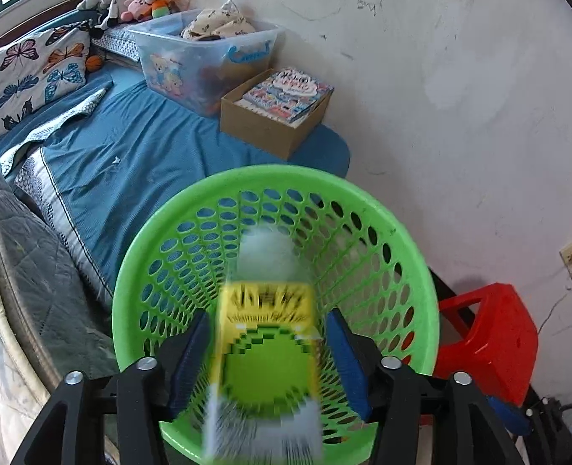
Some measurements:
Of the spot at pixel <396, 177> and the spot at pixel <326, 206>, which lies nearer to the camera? spot at pixel <326, 206>
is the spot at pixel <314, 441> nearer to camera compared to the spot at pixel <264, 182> Yes.
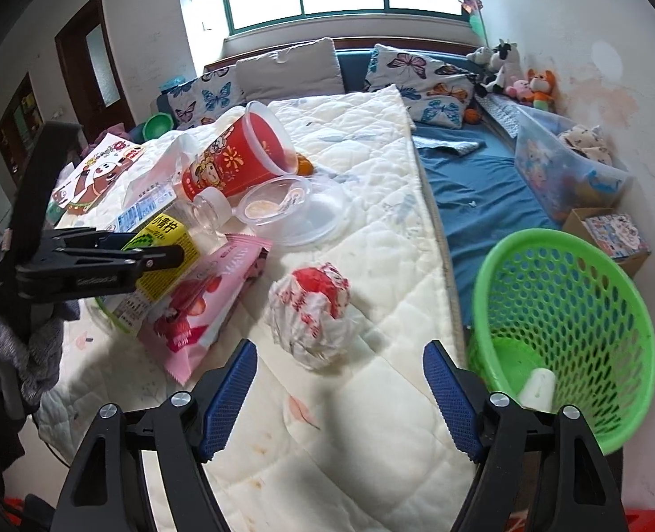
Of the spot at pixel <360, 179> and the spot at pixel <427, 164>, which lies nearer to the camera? spot at pixel <360, 179>
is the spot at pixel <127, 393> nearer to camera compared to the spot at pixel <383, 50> Yes.
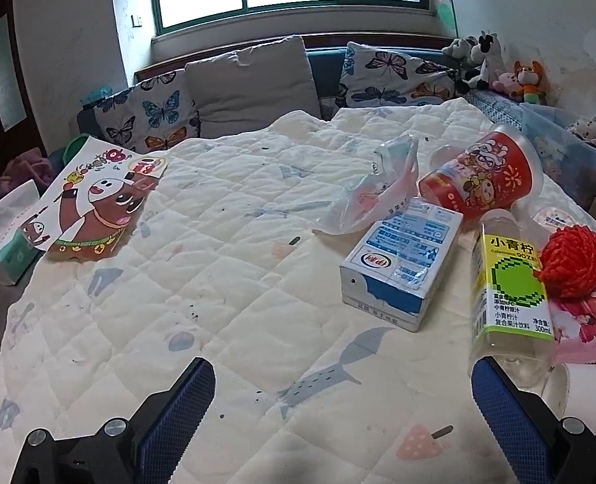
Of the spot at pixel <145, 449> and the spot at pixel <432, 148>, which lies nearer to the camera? spot at pixel <145, 449>
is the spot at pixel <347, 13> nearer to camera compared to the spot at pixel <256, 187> No.
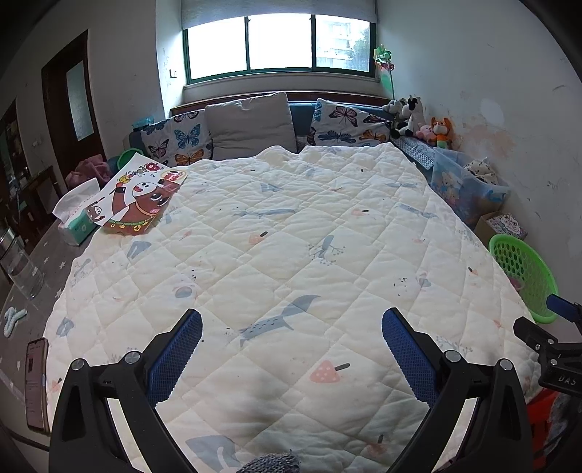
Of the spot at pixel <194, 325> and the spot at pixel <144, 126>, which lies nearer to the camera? spot at pixel <194, 325>
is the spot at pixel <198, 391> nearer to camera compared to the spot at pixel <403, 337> No.
